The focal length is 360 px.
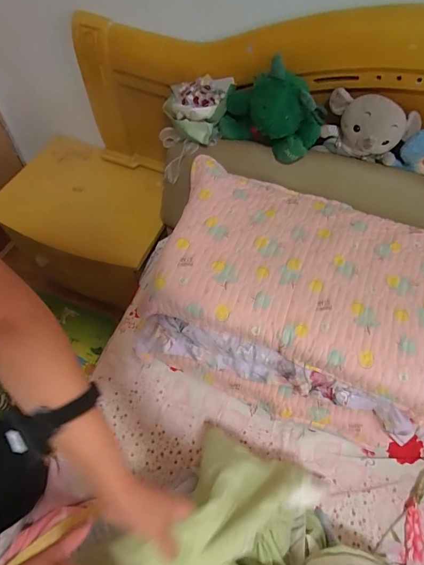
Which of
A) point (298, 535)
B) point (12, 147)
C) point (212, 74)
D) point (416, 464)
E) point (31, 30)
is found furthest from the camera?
point (12, 147)

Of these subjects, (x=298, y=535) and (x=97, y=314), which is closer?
(x=298, y=535)

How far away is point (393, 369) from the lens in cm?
66.4

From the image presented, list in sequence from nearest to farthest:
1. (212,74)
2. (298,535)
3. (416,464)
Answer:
(298,535) → (416,464) → (212,74)

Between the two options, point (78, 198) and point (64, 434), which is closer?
point (64, 434)

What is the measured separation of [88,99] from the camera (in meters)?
1.19

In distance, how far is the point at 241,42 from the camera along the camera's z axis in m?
0.84

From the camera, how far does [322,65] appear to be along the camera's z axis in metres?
0.80

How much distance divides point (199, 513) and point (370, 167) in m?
0.84

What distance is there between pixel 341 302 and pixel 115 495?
530 mm

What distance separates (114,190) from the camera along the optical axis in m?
1.27

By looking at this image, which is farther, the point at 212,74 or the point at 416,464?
the point at 212,74

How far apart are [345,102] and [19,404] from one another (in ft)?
2.75

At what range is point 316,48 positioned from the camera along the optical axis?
75.7 cm

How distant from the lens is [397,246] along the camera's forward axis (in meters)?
0.79

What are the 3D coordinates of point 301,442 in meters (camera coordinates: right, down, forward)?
(0.215, 0.384, 0.839)

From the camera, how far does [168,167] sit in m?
0.99

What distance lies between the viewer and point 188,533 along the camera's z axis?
0.44m

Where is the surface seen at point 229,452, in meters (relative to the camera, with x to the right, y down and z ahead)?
(0.032, 0.302, 0.625)

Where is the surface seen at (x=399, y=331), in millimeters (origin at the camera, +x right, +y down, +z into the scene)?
(374, 99, 693)

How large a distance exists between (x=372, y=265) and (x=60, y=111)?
1182mm

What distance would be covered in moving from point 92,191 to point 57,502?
3.068 feet

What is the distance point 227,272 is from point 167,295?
0.437ft
